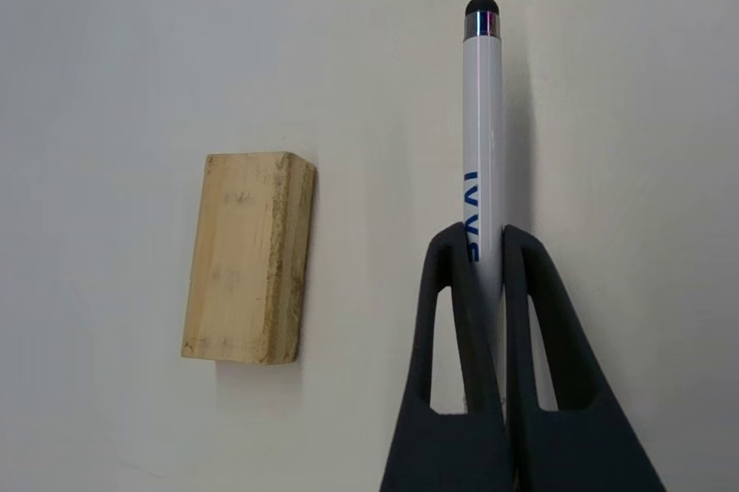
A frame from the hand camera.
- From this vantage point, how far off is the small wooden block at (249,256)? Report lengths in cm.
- That's 14.8 cm.
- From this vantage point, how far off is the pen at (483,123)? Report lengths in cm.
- That's 11.8 cm.
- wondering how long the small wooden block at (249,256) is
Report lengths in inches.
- Maybe 2.3 in.
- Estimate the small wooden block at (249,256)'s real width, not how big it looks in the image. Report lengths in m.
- Best guess: 0.031 m.
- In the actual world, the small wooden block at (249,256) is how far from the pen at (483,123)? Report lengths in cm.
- It comes to 7.4 cm.
